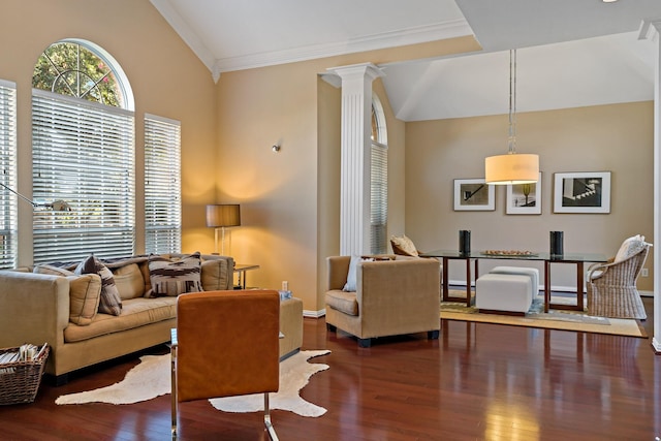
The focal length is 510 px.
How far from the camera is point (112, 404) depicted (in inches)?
130

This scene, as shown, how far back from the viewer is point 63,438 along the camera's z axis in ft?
9.22

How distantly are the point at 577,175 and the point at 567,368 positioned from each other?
445 centimetres

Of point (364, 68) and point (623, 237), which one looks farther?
point (623, 237)

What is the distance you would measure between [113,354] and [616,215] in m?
6.95

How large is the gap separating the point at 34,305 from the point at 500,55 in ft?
21.4

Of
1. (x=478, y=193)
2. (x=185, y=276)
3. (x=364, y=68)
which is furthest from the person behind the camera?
(x=478, y=193)

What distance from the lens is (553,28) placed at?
4562 millimetres

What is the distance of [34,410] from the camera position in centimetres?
320

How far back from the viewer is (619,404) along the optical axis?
332 centimetres

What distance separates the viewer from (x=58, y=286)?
140 inches

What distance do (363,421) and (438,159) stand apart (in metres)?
6.23

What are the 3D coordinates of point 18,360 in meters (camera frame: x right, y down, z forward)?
(-2.00, 0.90, 3.27)

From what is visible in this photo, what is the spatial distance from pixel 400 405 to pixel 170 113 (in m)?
4.18

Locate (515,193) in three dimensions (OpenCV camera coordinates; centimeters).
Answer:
(293, -42, 806)

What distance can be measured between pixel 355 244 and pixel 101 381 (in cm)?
302

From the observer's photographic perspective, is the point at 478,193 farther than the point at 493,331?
Yes

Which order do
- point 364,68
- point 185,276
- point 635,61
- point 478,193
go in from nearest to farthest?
1. point 185,276
2. point 364,68
3. point 635,61
4. point 478,193

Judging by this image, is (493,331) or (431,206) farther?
(431,206)

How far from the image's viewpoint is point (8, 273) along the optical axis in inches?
150

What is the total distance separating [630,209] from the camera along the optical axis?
7.42 metres

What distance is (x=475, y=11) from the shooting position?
4.20 metres

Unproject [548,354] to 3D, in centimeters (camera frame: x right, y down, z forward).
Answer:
(191, 117, 447)
